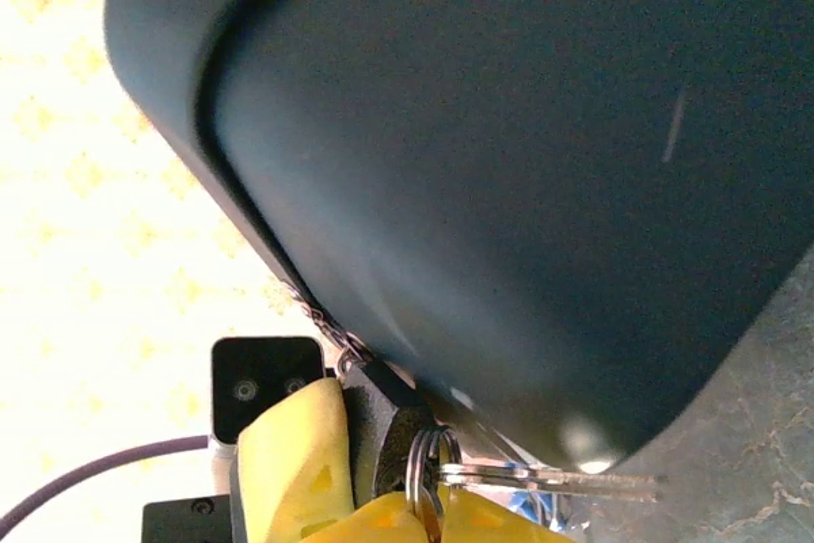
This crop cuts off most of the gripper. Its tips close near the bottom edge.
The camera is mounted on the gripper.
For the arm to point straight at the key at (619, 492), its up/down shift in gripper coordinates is 13.0 centimetres down.
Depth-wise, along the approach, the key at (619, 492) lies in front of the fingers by 14.2 centimetres.
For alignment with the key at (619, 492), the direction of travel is right.
